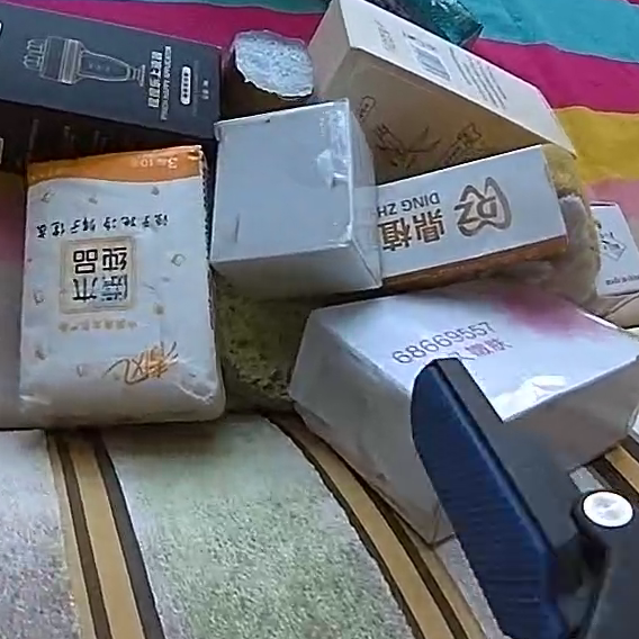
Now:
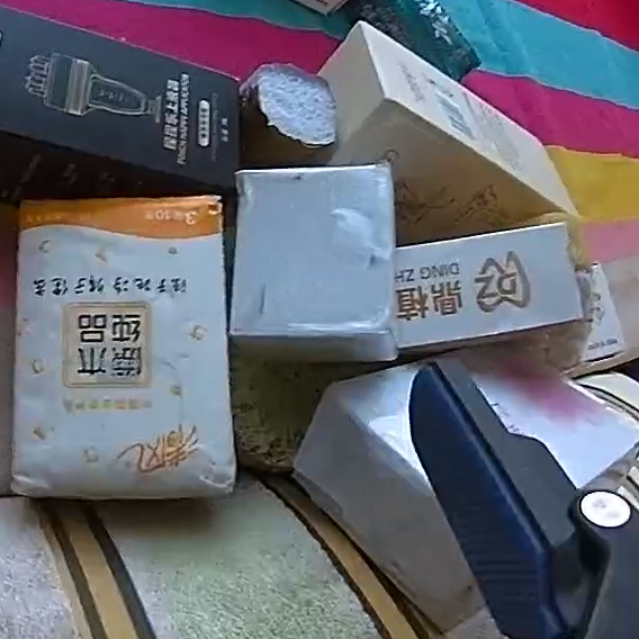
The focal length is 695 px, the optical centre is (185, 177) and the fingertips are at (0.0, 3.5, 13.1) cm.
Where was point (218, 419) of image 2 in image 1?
[198, 336]
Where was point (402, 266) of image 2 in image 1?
[383, 201]
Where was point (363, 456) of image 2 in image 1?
[349, 375]
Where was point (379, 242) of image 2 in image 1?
[340, 166]
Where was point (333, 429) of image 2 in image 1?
[319, 352]
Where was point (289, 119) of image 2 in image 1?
[265, 76]
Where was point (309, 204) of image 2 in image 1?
[277, 141]
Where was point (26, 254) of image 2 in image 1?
[31, 206]
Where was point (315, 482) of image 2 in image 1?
[307, 405]
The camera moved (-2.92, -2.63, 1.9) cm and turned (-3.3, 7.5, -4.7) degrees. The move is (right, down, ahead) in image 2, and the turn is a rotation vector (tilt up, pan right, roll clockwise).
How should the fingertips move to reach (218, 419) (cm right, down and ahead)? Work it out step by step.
Match in image 1: (198, 336)
Lens distortion: small
With the camera's turn undone = (198, 336) rotated by (3.3, -7.5, 4.7) degrees = (96, 292)
Parallax in y = 292 − 419 = -127 px
Pixels from centre = 292 − 177 = 115 px
Depth = (focal length × move down − pixels from centre × move ahead) ÷ parallax = (695 × (-2.63) − 115 × 1.9) ÷ (-127) = (-1827.85 − 218.5) ÷ (-127) = -2046.35 ÷ (-127) = 16.1 cm
Right of the camera ≈ 0.8 cm
Down from the camera ≈ 5.8 cm
From the fingertips = (right, down, depth) − fingertips = (0.8, 5.8, 16.1) − (0.0, 3.5, 13.1) = (0.8, 2.3, 3.0) cm
Would closing now pinch that exact spot? no
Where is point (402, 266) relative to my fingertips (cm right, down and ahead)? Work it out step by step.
Match in image 1: (383, 201)
Lens distortion: small
With the camera's turn undone = (383, 201) rotated by (3.3, -7.5, 4.7) degrees = (287, 173)
Parallax in x = 287 − 402 = -115 px
Pixels from centre = 287 − 185 = 102 px
Depth = (focal length × move right − pixels from centre × move ahead) ÷ parallax = (695 × (-2.92) − 102 × 1.9) ÷ (-115) = (-2029.4 − 193.8) ÷ (-115) = -2223.2 ÷ (-115) = 19.3 cm
Right of the camera ≈ 6.3 cm
Down from the camera ≈ 2.6 cm
From the fingertips = (right, down, depth) − fingertips = (6.3, 2.6, 19.3) − (0.0, 3.5, 13.1) = (6.3, -0.9, 6.2) cm
Would closing now pinch that exact spot? no
